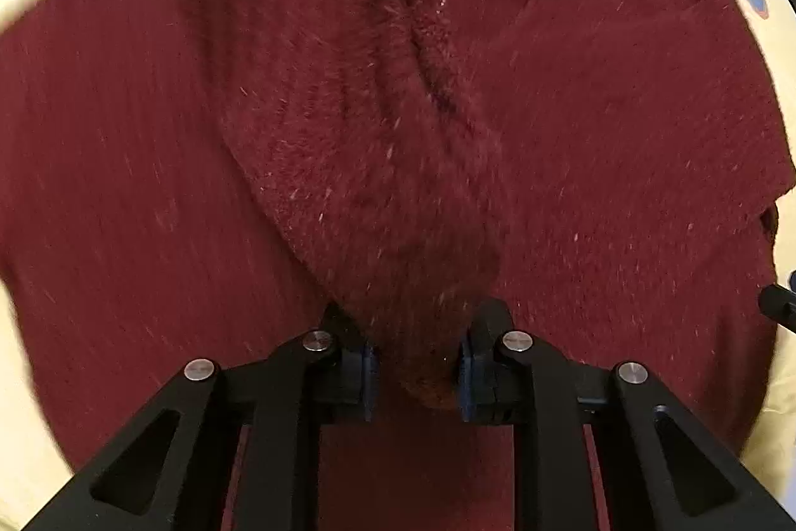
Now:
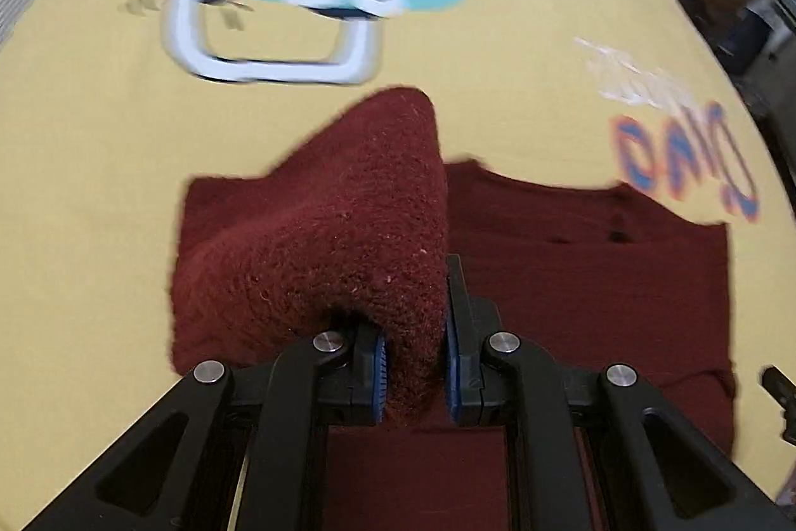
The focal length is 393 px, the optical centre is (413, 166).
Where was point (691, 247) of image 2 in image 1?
[694, 13]
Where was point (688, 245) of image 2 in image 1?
[690, 11]
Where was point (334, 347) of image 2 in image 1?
on the gripper
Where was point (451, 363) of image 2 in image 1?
on the gripper
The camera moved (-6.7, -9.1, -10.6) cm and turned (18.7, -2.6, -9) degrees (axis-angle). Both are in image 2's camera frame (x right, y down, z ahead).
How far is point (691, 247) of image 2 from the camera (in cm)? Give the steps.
In image 1: (694, 13)
Lens distortion: too large to triangulate
Depth ≈ 33.7 cm
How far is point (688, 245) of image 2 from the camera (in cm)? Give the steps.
In image 1: (690, 11)
Lens distortion: too large to triangulate
Depth ≈ 33.7 cm
